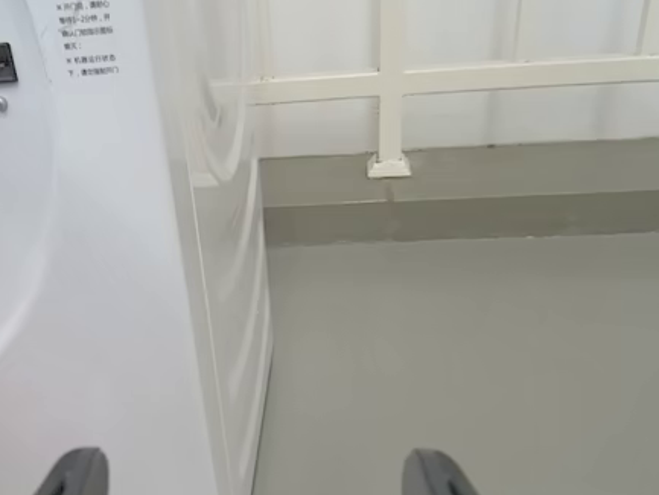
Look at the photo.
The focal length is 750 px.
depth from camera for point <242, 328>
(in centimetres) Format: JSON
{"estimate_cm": 74.0}
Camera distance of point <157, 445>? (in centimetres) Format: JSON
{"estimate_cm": 55.0}
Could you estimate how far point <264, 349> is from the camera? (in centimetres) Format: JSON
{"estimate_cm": 90.8}
